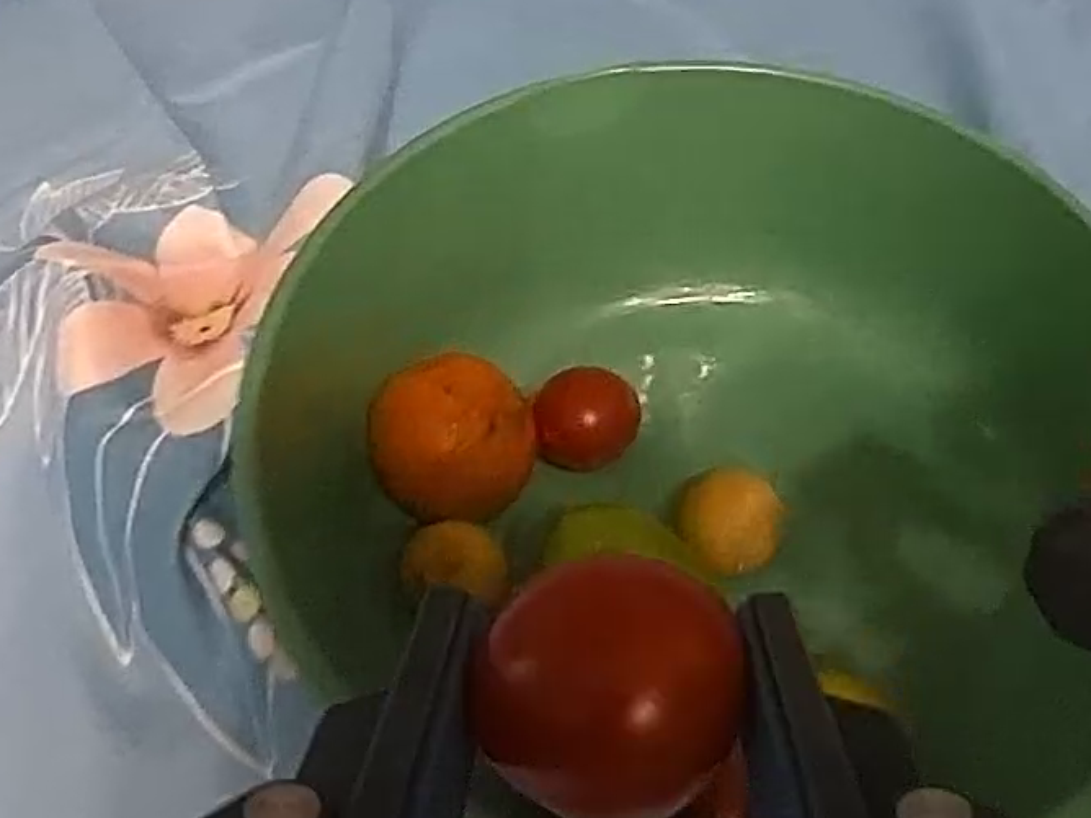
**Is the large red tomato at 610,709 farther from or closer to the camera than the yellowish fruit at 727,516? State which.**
Closer.

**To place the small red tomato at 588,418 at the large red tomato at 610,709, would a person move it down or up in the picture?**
Down.

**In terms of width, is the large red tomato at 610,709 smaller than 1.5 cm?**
No.

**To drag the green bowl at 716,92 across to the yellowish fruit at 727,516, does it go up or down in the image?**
Down.

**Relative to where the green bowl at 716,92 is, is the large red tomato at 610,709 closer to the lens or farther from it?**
Closer.

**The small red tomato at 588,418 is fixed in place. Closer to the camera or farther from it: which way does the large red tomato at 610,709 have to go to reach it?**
Farther.

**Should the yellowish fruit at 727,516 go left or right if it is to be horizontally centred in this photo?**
Left.

